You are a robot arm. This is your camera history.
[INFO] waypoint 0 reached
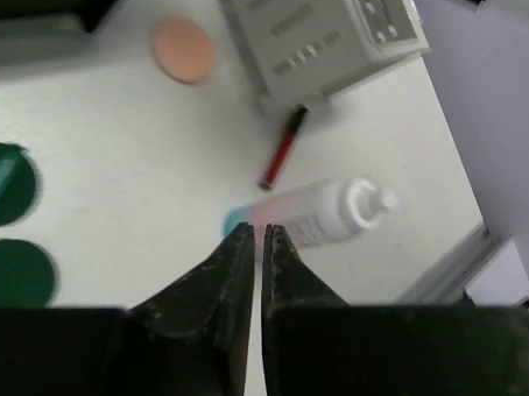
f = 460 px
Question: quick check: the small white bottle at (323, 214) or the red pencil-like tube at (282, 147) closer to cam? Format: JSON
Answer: {"result": "small white bottle"}

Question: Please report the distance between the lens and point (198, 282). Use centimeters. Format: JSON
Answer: {"result_cm": 9}

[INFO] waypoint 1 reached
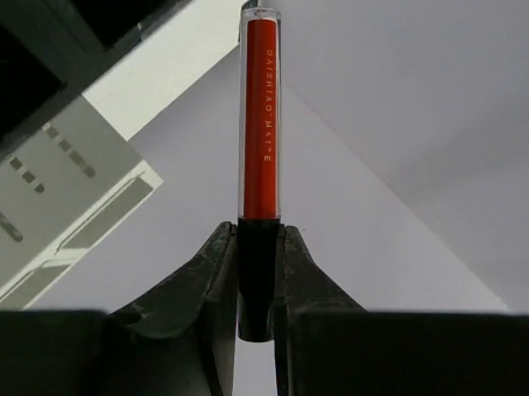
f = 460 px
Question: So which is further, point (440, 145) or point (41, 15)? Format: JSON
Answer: {"result": "point (440, 145)"}

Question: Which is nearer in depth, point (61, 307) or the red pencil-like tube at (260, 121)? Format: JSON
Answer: {"result": "red pencil-like tube at (260, 121)"}

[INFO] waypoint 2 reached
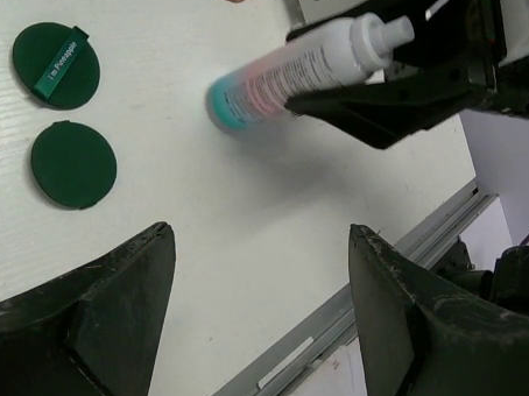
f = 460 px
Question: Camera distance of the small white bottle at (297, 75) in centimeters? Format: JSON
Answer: {"result_cm": 30}

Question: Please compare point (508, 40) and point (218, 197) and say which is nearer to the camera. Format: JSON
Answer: {"result": "point (508, 40)"}

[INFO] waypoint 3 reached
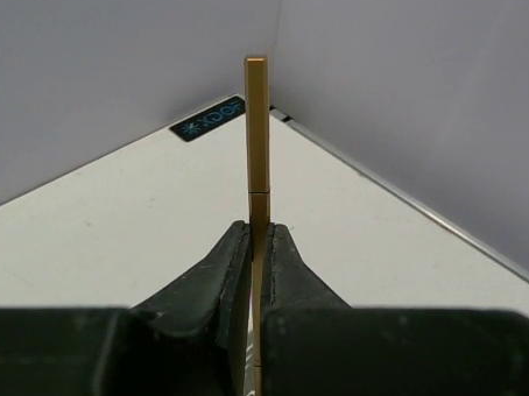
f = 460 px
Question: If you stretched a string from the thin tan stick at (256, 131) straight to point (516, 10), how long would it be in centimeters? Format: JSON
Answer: {"result_cm": 35}

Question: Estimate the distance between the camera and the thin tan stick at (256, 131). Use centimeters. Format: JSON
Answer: {"result_cm": 13}

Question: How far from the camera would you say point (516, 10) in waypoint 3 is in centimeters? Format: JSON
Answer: {"result_cm": 37}

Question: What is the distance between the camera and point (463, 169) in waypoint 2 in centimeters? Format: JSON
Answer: {"result_cm": 69}

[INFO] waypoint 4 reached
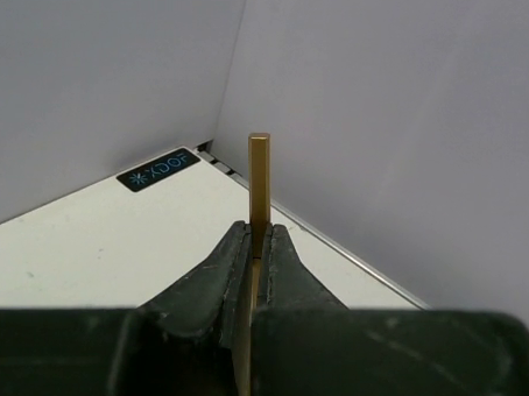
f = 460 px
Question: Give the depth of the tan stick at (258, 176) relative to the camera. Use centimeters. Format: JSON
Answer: {"result_cm": 14}

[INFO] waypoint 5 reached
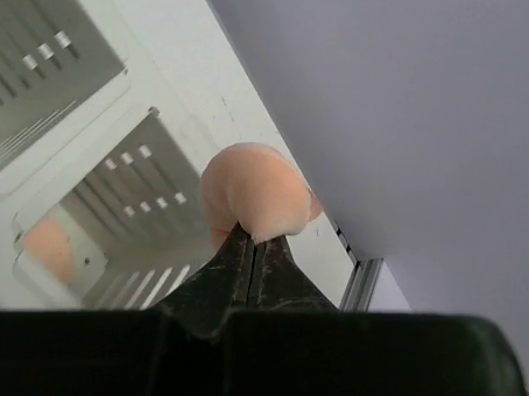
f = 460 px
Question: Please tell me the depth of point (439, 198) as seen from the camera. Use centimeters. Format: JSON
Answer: {"result_cm": 53}

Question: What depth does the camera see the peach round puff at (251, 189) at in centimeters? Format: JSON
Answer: {"result_cm": 13}

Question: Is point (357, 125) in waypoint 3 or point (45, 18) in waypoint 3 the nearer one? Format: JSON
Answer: {"result": "point (45, 18) in waypoint 3"}

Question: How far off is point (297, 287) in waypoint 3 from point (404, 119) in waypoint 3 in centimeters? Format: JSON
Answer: {"result_cm": 44}

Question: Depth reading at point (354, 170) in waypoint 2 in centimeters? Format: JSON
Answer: {"result_cm": 49}

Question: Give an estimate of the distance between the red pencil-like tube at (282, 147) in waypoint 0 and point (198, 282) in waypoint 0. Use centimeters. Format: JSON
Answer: {"result_cm": 35}

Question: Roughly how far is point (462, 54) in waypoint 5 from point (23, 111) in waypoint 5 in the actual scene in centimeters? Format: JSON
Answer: {"result_cm": 38}

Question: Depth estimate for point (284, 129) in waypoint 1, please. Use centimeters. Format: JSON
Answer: {"result_cm": 76}

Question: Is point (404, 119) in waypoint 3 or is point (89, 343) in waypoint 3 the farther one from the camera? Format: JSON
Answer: {"result": "point (404, 119) in waypoint 3"}

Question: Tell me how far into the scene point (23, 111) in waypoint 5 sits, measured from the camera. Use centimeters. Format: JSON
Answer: {"result_cm": 21}

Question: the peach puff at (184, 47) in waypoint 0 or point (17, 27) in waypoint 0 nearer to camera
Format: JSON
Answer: {"result": "point (17, 27) in waypoint 0"}

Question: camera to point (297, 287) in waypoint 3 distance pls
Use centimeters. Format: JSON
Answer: {"result_cm": 9}

